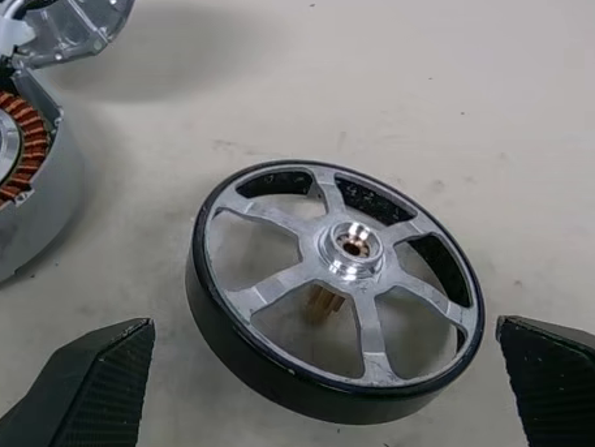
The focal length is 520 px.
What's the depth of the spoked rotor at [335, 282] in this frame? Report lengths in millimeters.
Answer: ~130 mm
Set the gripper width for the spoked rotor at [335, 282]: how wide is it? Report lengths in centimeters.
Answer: ~7.4 cm
